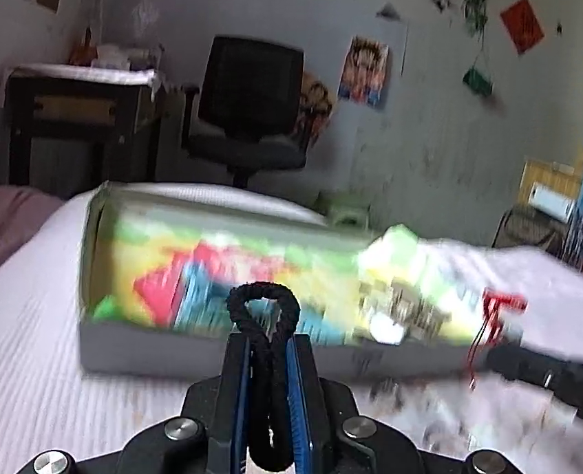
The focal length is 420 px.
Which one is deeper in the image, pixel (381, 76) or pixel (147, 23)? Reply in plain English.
It would be pixel (381, 76).
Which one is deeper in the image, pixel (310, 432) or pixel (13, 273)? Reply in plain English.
It would be pixel (13, 273).
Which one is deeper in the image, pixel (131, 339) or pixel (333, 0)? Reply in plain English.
It would be pixel (333, 0).
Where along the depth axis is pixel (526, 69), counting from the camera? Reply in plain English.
Depth: 2.40 metres.
